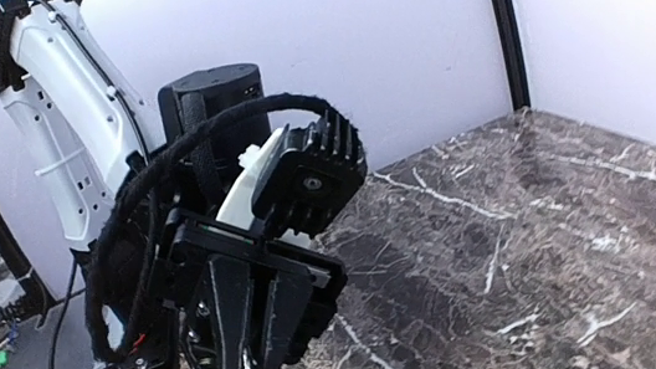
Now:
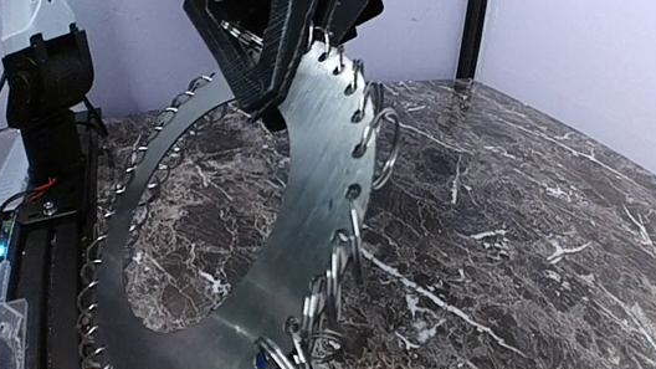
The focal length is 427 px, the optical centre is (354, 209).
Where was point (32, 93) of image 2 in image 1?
[101, 280]
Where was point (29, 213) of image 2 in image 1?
[127, 368]
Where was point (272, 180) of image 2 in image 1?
hidden
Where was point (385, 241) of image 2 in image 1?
[412, 355]
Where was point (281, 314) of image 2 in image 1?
moved
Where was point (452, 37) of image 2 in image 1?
[495, 69]
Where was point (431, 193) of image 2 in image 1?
[465, 284]
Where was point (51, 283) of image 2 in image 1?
out of view
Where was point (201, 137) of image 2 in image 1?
hidden
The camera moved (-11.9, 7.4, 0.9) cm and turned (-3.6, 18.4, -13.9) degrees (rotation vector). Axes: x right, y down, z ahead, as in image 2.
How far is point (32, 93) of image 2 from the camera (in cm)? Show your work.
In image 1: (101, 280)
Lens distortion: too large to triangulate
Depth by eye ≈ 29.3 cm
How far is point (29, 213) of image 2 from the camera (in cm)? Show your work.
In image 1: (127, 368)
Lens distortion: too large to triangulate
Depth by eye ≈ 31.3 cm
